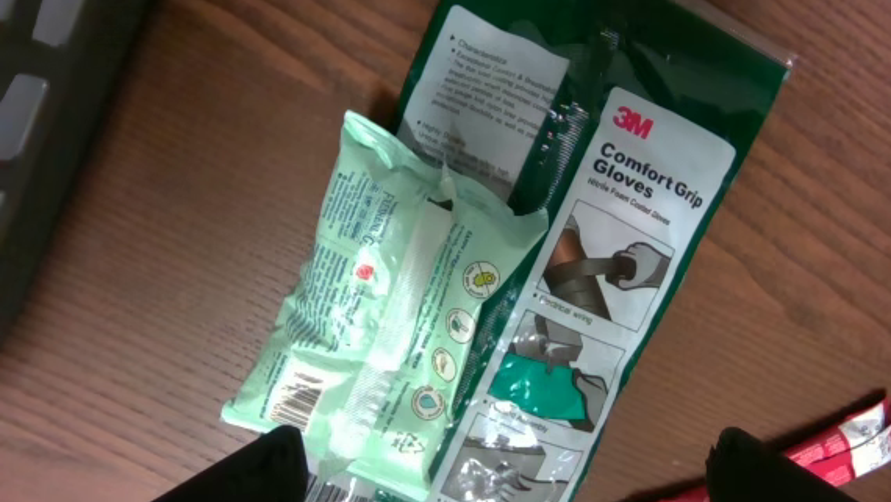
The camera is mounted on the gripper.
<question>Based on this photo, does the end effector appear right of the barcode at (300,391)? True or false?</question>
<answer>True</answer>
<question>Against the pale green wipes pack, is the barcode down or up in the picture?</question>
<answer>Down</answer>
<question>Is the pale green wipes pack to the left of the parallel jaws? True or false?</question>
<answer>True</answer>
